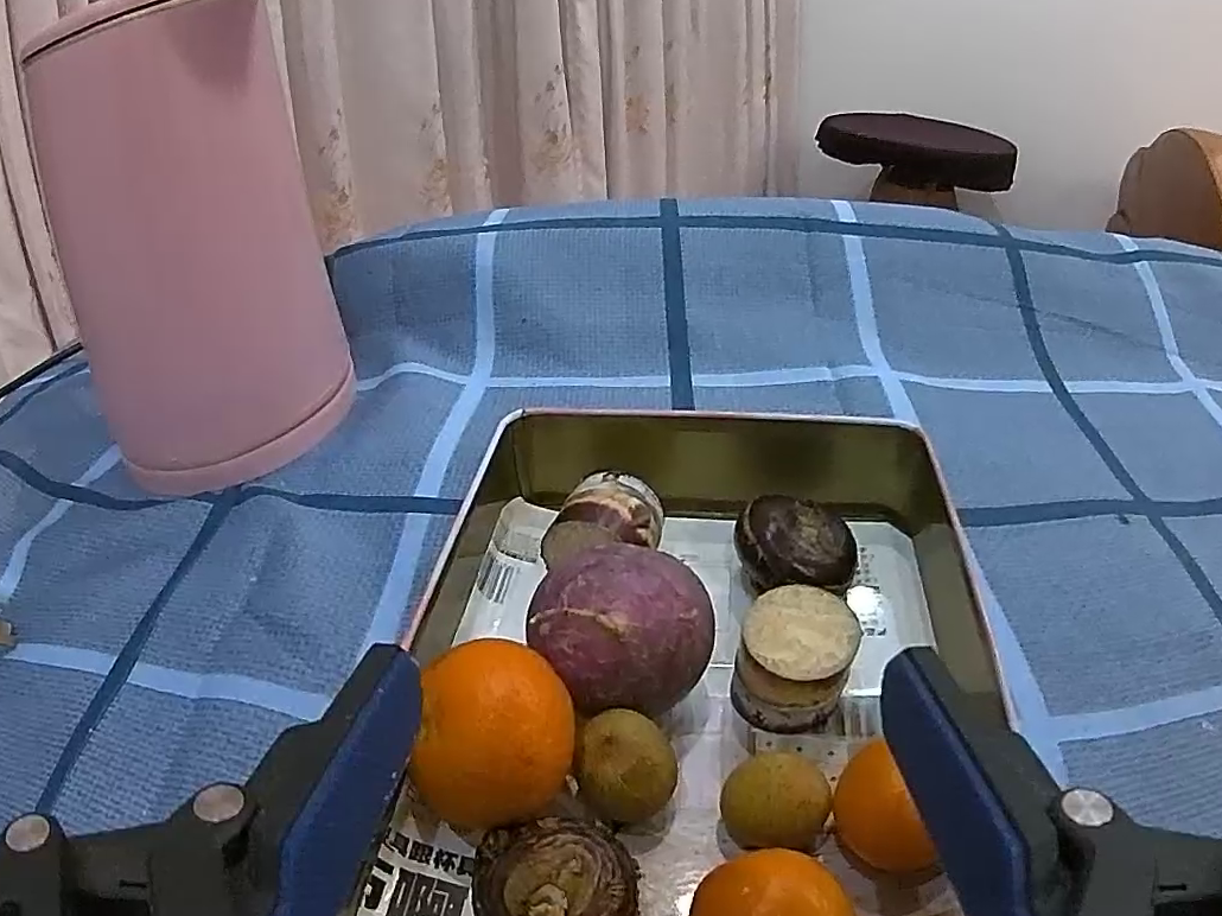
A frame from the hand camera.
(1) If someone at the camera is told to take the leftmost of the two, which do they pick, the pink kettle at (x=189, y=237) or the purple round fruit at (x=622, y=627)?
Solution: the pink kettle
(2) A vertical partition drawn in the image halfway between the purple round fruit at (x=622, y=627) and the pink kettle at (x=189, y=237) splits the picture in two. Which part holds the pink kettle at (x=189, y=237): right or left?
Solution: left
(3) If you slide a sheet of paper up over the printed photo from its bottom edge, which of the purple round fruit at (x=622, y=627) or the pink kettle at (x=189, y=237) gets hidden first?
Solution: the purple round fruit
